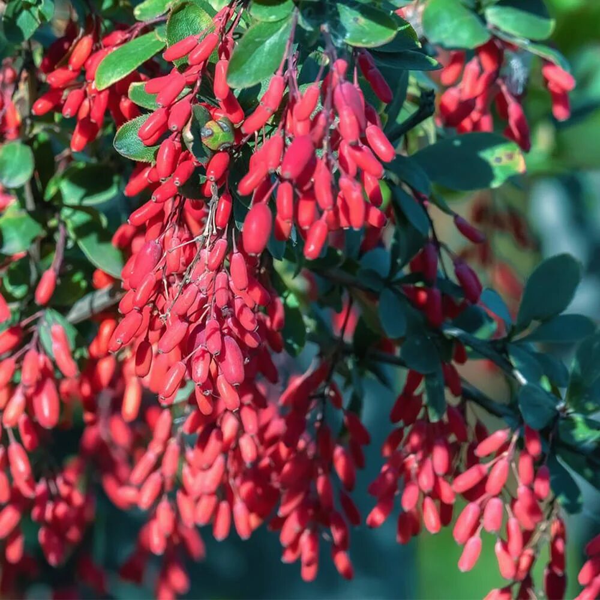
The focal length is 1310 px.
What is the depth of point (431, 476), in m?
0.27
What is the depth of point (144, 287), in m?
0.22
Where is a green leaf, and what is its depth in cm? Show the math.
Location: (471, 161)
Endpoints: (413, 159), (524, 159)
Size in pixels = 524 - 413 = 111 px
Actual size ≈ 2.3 cm
Distance = focal length · actual size / size in pixels = 1310 · 2.3 / 111 = 27.1 cm
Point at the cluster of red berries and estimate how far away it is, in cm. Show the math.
Location: (495, 91)
Endpoints: (440, 81), (567, 96)
Size in pixels = √((567 - 440)² + (96 - 81)²) = 128 px
Actual size ≈ 2.8 cm
Distance = focal length · actual size / size in pixels = 1310 · 2.8 / 128 = 28.7 cm
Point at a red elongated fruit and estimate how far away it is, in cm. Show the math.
Location: (47, 404)
Endpoints: (47, 377), (47, 428)
Size in pixels = 428 - 377 = 51 px
Actual size ≈ 1.0 cm
Distance = focal length · actual size / size in pixels = 1310 · 1.0 / 51 = 25.7 cm
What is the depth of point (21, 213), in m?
0.28
